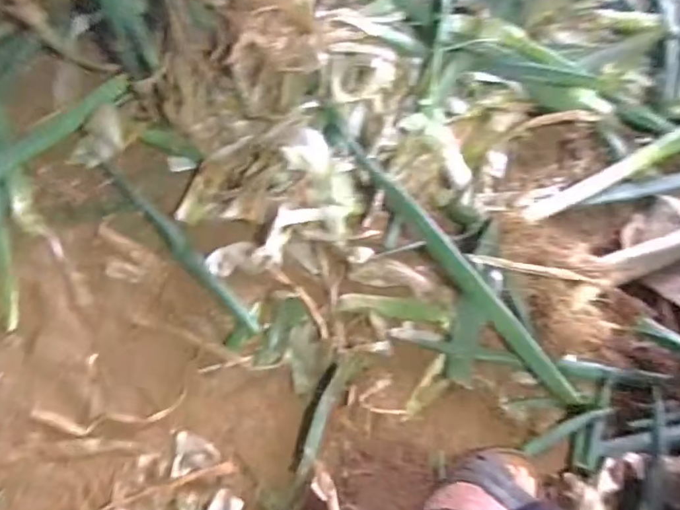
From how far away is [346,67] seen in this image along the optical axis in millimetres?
790

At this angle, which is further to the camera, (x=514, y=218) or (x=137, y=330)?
(x=514, y=218)

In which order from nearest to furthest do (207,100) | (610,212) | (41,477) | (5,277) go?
(41,477), (5,277), (207,100), (610,212)

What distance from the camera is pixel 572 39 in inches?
36.73

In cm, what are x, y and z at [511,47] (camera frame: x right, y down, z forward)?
(28.7, -35.2, 90.4)

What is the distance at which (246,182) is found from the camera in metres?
0.757

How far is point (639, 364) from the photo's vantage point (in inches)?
31.53

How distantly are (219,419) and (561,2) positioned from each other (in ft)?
2.921

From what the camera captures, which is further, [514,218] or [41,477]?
[514,218]

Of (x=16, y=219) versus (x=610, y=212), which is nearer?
(x=16, y=219)

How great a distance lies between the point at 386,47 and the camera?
84.1 centimetres

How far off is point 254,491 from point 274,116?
0.546 m

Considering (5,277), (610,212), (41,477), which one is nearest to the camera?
(41,477)

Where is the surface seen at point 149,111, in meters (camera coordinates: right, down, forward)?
(-0.304, -0.229, 0.786)

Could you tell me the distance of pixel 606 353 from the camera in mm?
785

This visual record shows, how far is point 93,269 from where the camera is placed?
709 millimetres

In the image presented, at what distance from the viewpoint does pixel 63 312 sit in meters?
0.686

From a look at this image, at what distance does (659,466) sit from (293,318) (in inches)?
19.55

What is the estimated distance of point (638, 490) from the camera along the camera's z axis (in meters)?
0.688

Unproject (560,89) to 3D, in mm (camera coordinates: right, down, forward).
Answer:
(362, -275, 892)

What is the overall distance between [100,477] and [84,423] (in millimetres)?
70

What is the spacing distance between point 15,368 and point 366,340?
476mm

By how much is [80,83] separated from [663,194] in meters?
0.969
